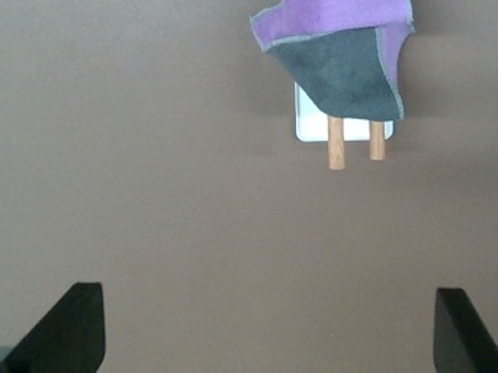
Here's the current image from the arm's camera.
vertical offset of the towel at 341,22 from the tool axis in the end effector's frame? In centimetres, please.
10.6 cm up

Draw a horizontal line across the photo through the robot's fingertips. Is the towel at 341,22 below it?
no

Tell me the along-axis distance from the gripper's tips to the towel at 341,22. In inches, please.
12.5 in

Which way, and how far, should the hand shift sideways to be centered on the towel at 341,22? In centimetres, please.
3.9 cm right

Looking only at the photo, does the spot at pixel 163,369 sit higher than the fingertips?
no

